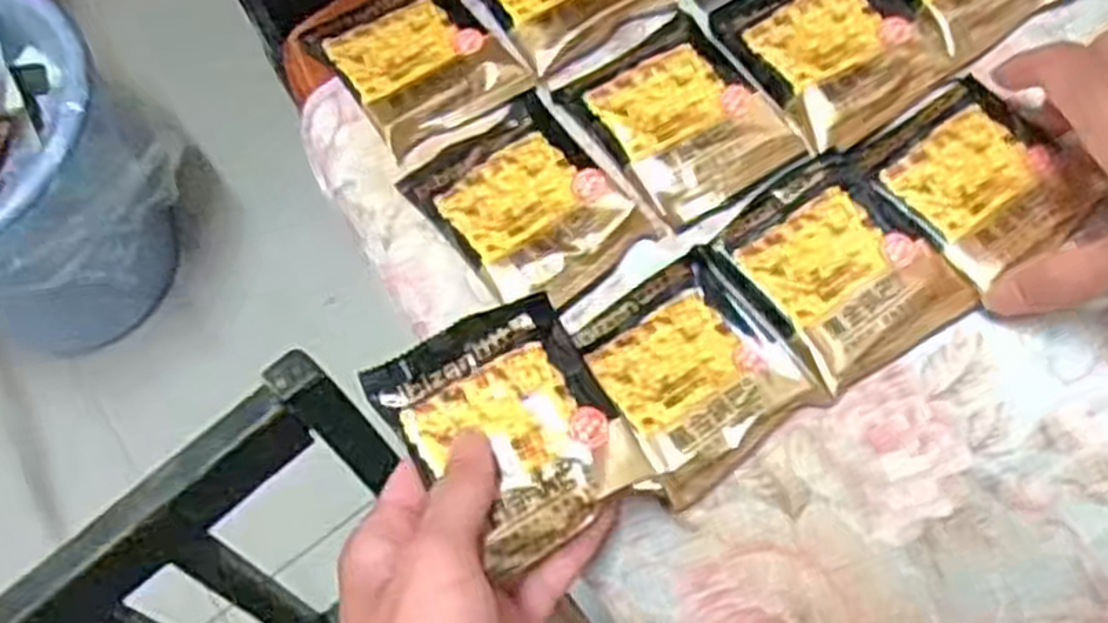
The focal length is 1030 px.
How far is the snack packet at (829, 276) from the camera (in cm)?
42.3
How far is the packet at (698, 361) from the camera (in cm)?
40.8
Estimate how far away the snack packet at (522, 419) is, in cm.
37.1
